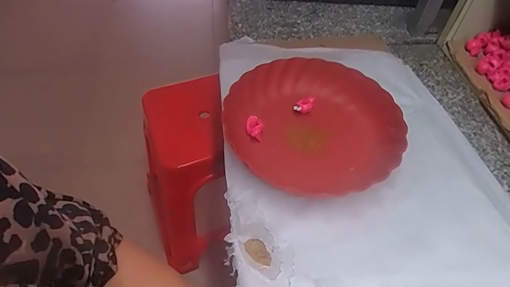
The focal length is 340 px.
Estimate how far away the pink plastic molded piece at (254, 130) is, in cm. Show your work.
Opposite edges: (256, 116), (256, 140)
Real span ≈ 3.4 cm
Span in pixels = 140 − 116 = 24 px
Depth = focal length × real span / span in pixels = 340 × 3.4 / 24 = 48.2 cm
